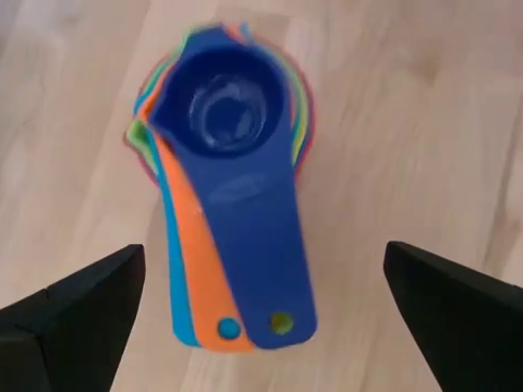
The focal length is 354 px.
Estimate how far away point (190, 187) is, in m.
0.142
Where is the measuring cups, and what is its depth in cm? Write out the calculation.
Location: (232, 163)
Edge pixels: (218, 24), (221, 351)
Apparent size = sqrt((221 - 218)^2 + (351 - 24)^2) = 327 px
Real size: about 14.0 cm
Distance from the camera = focal length * real size / apparent size = 354 * 14.0 / 327 = 15.2 cm
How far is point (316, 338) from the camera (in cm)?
19.5
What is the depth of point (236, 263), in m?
0.138
